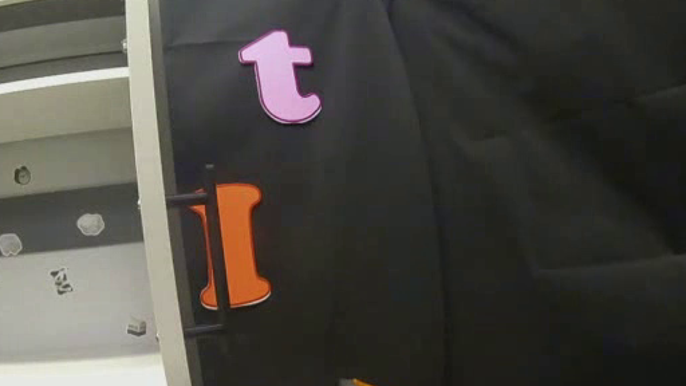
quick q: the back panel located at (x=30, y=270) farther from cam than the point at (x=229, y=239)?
no
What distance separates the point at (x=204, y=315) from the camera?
36.1 inches
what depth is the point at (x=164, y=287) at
9.0 inches
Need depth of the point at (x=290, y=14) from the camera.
43.8 inches
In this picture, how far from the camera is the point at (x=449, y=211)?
45.3 inches
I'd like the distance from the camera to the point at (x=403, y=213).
44.3 inches
